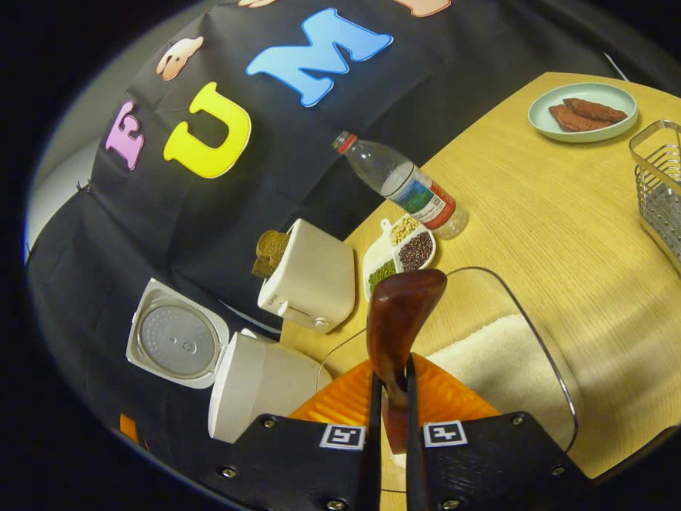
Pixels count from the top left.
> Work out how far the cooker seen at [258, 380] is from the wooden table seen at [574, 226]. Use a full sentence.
The vector from the cooker seen at [258, 380] to the wooden table seen at [574, 226] has a length of 44.7 cm.
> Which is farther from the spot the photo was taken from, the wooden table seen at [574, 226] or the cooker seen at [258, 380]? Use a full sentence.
Out of the wooden table seen at [574, 226] and the cooker seen at [258, 380], the one further from the camera is the cooker.
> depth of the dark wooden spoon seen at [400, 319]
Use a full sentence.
In this image, the depth of the dark wooden spoon seen at [400, 319] is roughly 9.1 cm.
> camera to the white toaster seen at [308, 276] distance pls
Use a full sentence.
Seen from the camera, the white toaster seen at [308, 276] lies at a depth of 43.9 cm.
